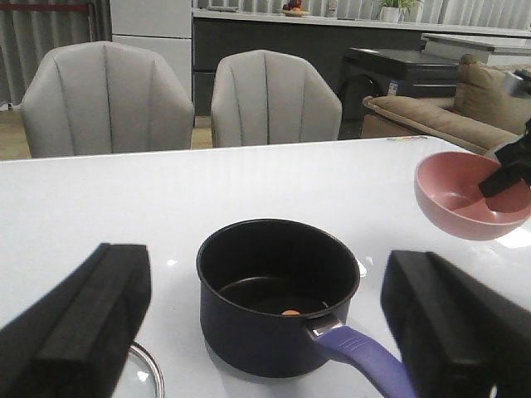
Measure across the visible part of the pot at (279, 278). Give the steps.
Real size ≈ 15.7 cm
Edge pixels: (297, 375), (322, 230)
Apparent size = √((322 − 297)² + (375 − 230)²) = 147 px
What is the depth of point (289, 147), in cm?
101.4
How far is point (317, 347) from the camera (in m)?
0.35
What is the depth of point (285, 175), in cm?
85.1
